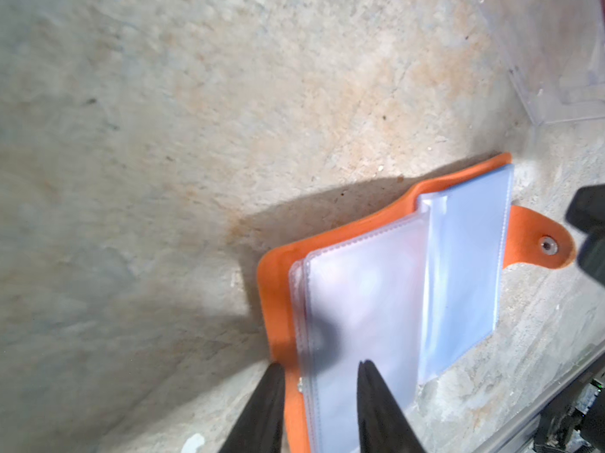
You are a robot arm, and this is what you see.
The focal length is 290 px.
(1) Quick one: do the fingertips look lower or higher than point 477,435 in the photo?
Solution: Higher.
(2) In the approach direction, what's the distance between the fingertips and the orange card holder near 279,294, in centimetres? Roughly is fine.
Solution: Approx. 1 cm.
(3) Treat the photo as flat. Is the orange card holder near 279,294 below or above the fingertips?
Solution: Above.
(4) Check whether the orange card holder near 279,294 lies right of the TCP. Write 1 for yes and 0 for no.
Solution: 0
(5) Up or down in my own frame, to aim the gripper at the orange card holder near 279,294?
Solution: Up.
